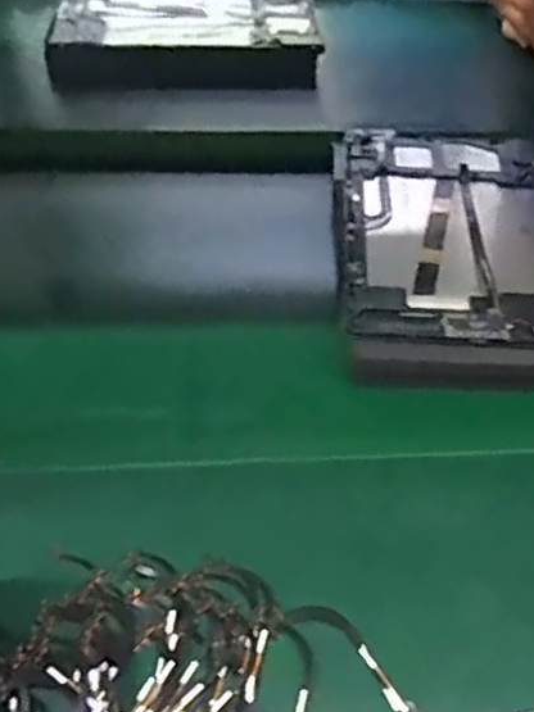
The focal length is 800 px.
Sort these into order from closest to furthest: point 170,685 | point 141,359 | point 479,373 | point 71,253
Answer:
point 170,685 → point 479,373 → point 141,359 → point 71,253

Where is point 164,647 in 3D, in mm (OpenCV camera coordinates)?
(-45, 129, 349)

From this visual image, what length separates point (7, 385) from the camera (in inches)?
19.46

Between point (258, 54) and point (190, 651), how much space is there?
0.57m

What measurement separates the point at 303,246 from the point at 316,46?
0.696 ft

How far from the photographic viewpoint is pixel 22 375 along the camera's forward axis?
19.83 inches

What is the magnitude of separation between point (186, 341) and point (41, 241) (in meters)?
0.17

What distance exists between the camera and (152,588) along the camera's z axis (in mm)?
370

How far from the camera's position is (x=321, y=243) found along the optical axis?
0.65m

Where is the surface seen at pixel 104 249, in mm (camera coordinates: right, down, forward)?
(-127, -83, 646)

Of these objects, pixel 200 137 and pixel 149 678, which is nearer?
pixel 149 678

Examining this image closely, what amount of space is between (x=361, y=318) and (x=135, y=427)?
147mm

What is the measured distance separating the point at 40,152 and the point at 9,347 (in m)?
0.20

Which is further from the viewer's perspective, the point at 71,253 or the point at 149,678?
the point at 71,253

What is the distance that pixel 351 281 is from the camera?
508 mm

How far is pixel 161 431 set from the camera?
46.4cm

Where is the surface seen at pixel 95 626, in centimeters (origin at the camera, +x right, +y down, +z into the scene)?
(-7.7, 12.1, 35.6)

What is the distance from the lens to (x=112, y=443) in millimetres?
451

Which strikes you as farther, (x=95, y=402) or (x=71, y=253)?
(x=71, y=253)

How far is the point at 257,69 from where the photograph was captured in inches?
30.13

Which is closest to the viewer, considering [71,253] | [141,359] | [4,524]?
[4,524]

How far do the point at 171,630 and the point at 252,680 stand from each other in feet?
0.14

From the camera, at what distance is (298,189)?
65.6 cm
